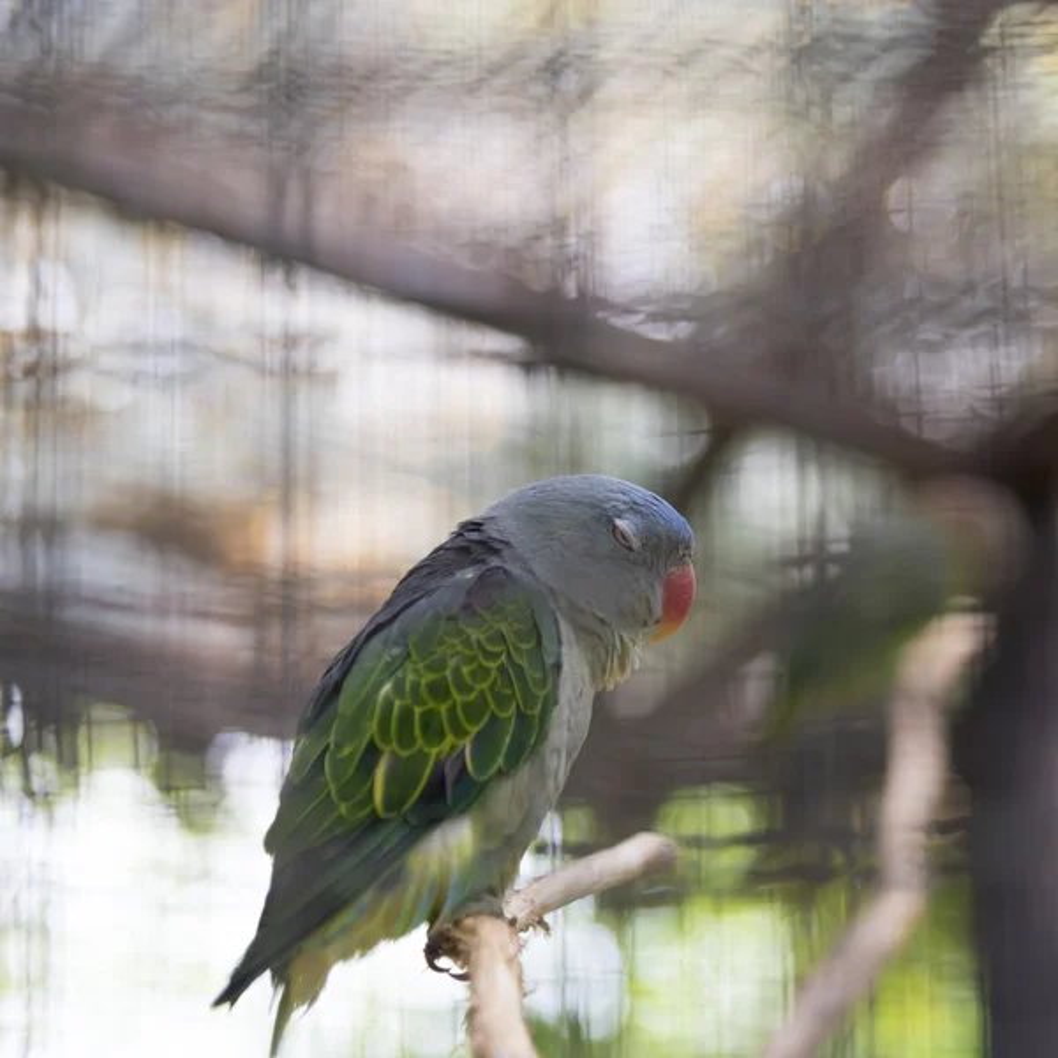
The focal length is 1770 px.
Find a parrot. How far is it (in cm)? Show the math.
Pixel: (457, 723)
Endpoints: (230, 1004), (637, 485)
Apparent span = √((637 - 230)² + (1004 - 485)²) = 660 px
Actual span ≈ 22.5 cm
Depth = focal length × actual span / apparent span = 1770 × 22.5 / 660 = 60.3 cm
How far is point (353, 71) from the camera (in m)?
0.78
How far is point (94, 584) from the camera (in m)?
0.75
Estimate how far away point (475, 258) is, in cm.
76.1
